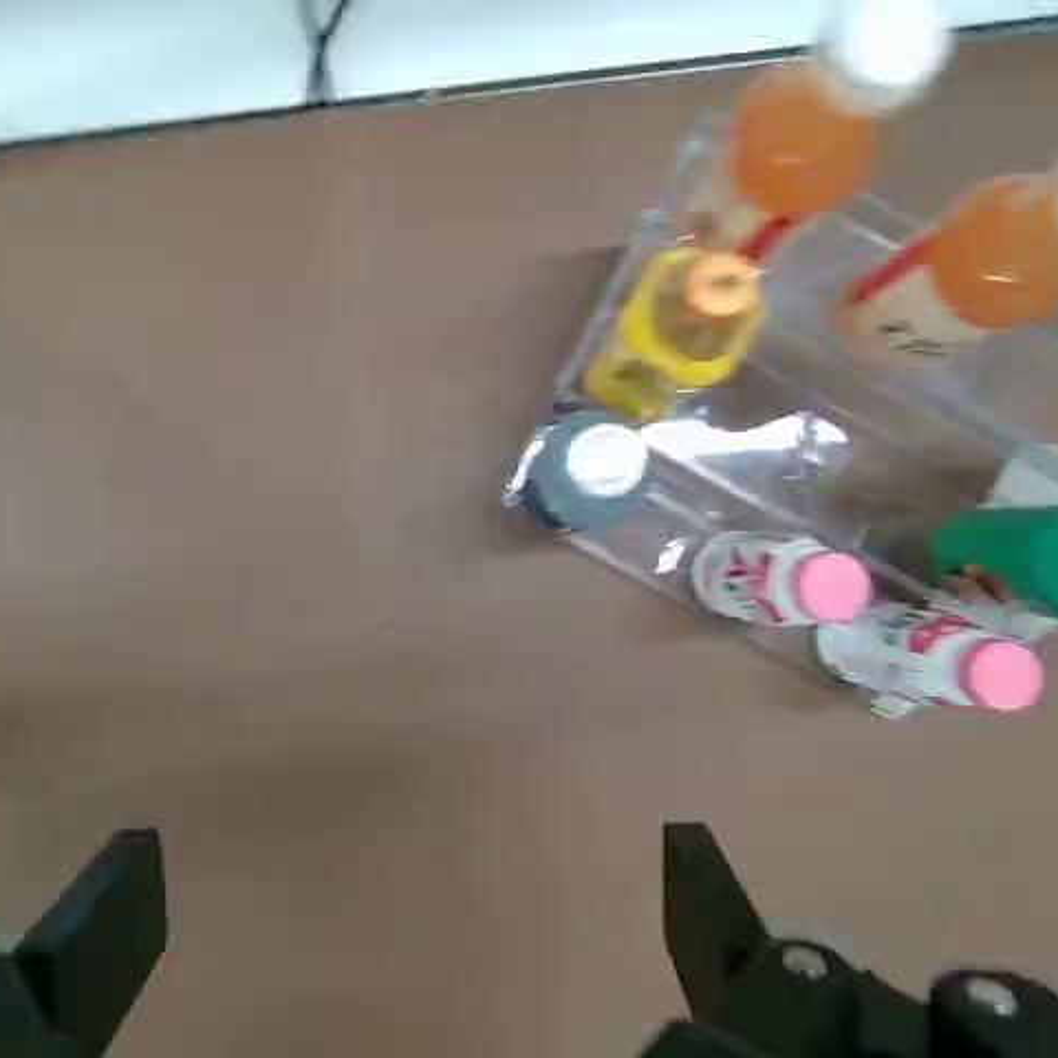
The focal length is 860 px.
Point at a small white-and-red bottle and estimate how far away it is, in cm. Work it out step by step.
Location: (761, 578)
Edge pixels: (781, 534), (781, 624)
Span in pixels = 624 − 534 = 90 px
Real span ≈ 5.7 cm
Distance from the camera = focal length × real span ÷ span in pixels = 860 × 5.7 ÷ 90 = 54.5 cm
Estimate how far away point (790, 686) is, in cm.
67.2
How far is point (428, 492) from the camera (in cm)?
67.8
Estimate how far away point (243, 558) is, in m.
0.680
